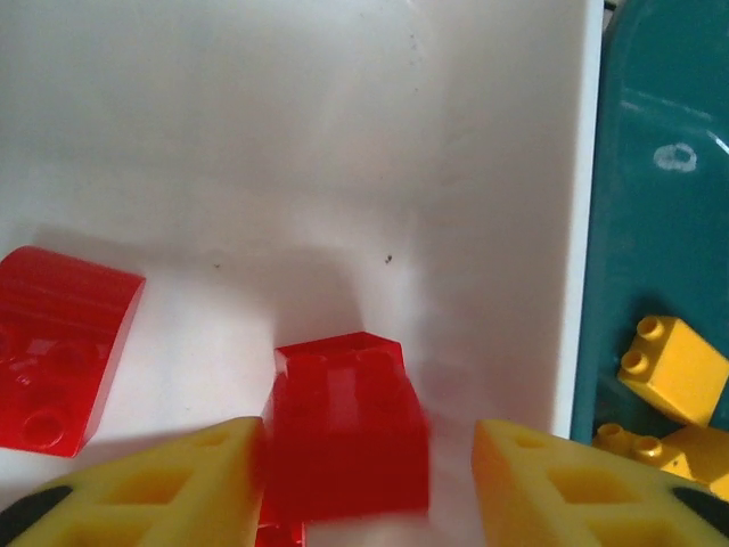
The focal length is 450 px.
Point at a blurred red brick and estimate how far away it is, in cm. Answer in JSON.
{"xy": [346, 422], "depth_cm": 11.1}
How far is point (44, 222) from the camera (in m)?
0.13
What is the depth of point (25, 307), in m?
0.11
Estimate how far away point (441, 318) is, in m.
0.15
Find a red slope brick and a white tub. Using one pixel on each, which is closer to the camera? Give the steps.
Red slope brick: at (63, 343), depth: about 11.1 cm
White tub: at (343, 138), depth: about 15.4 cm
Comparison: 11.1 < 15.4
Answer: red slope brick
